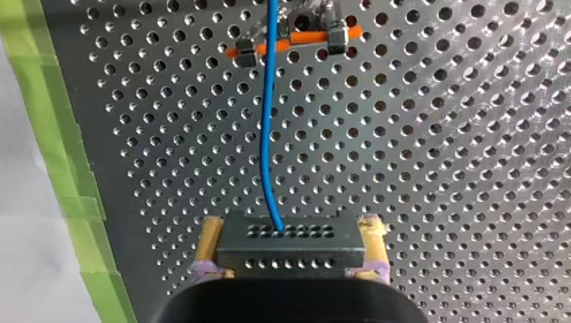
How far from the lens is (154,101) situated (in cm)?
31.4

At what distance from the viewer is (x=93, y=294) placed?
1.417 ft

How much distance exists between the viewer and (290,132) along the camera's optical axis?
314 millimetres

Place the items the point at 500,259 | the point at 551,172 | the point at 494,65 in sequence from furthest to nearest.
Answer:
1. the point at 500,259
2. the point at 551,172
3. the point at 494,65

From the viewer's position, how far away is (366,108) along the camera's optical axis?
0.30 metres

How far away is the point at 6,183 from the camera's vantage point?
37.5cm

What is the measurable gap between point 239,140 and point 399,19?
0.15 meters

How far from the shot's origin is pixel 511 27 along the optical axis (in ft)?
0.86

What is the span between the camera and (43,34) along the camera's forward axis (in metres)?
0.30

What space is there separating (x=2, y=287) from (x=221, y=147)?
1.070 feet

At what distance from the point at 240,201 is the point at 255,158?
0.04 metres

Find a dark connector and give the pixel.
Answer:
(290, 250)

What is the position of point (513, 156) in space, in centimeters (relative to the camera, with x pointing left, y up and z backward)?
(-16.8, 1.2, -30.3)

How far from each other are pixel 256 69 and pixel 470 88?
5.92 inches

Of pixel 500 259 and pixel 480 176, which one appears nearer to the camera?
pixel 480 176

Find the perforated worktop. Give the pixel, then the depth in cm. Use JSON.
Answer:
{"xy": [438, 168], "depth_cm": 31.5}

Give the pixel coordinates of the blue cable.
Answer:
(268, 135)

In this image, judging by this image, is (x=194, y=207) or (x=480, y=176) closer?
(x=480, y=176)

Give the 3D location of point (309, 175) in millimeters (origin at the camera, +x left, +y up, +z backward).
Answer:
(-18, -2, -330)

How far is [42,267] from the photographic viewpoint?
0.42 metres

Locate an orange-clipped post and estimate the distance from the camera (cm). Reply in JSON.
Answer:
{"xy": [296, 37], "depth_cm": 12.3}
